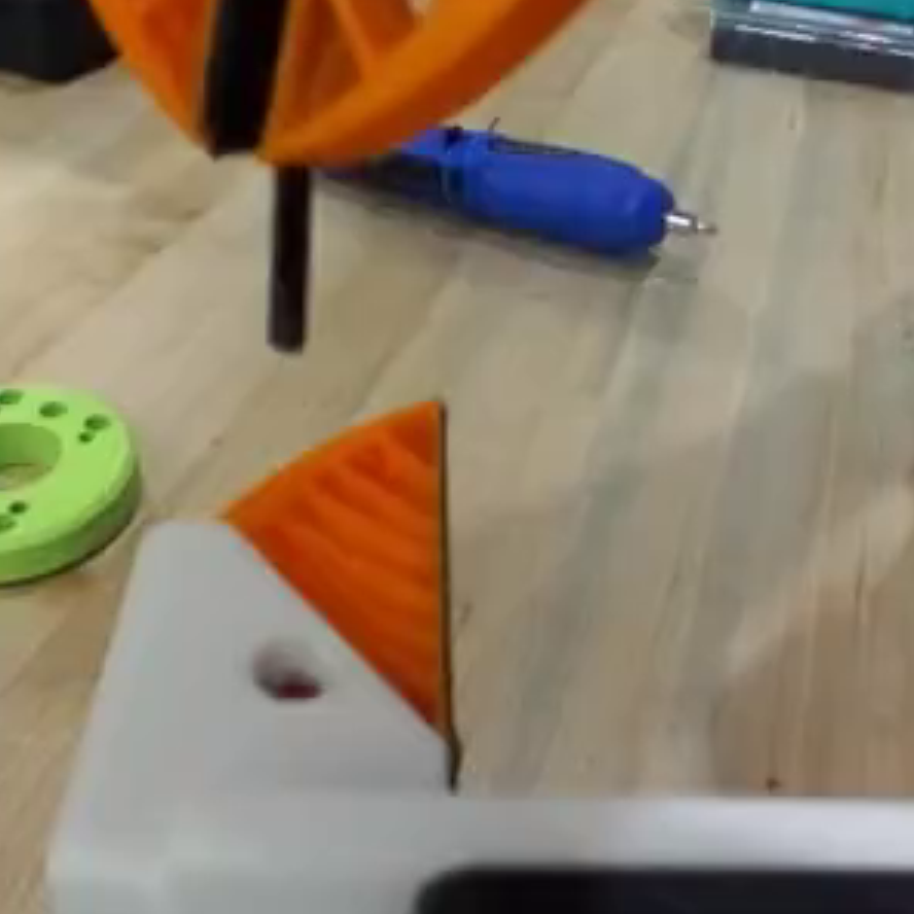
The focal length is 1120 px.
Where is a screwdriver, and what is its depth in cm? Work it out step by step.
Location: (569, 199)
Endpoints: (514, 229), (536, 145)
Size in the image = sqrt((536 - 514)**2 + (229 - 145)**2) = 87 px
Actual size ~ 4.2 cm
Depth = focal length * actual size / size in the image = 1120 * 4.2 / 87 = 54.1 cm
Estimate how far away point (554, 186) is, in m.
0.549
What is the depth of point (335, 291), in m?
0.529
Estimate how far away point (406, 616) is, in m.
0.147
